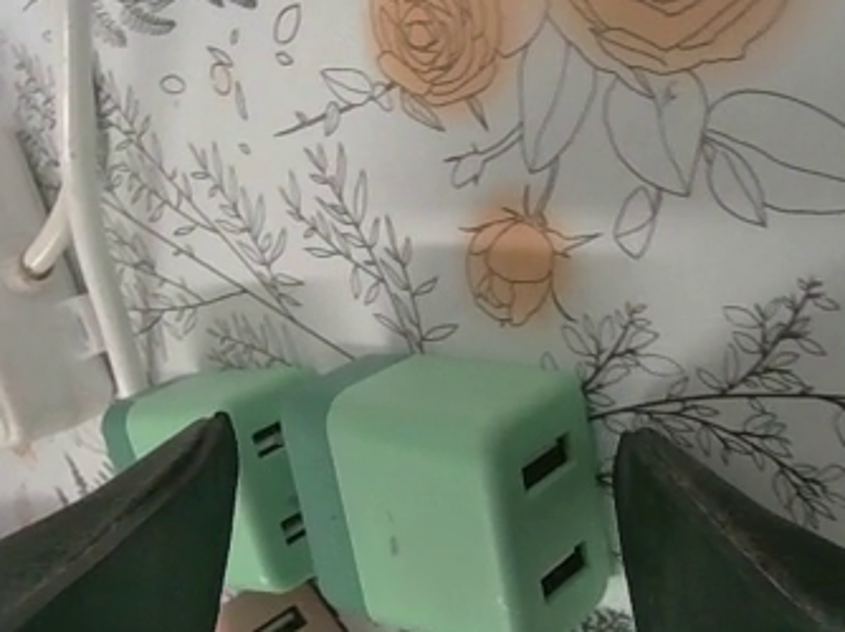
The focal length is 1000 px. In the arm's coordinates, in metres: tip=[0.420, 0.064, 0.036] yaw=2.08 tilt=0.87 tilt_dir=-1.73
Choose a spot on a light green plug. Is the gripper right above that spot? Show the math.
Light green plug: at (459, 501)
Going straight down, the gripper lands at: (426, 447)
Error right in the image: about 0.010 m
Error up in the image: about -0.003 m
Image right, in the arm's axes = (cos(yaw), sin(yaw)) = (cos(2.08), sin(2.08)) = (-0.487, 0.873)
Image up, in the arm's axes = (-sin(yaw), cos(yaw)) = (-0.873, -0.487)
Move = error right * image right + error up * image up = 0.010 * (-0.487, 0.873) + (-0.003) * (-0.873, -0.487) = (-0.002, 0.010) m
Goal = tip + move = (0.420, 0.064) + (-0.002, 0.010) = (0.418, 0.074) m
Length of the move = sqrt((-0.002)^2 + 0.010^2) = 0.010 m
Lined up (within 0.02 m)? 0.010 < 0.02, so yes
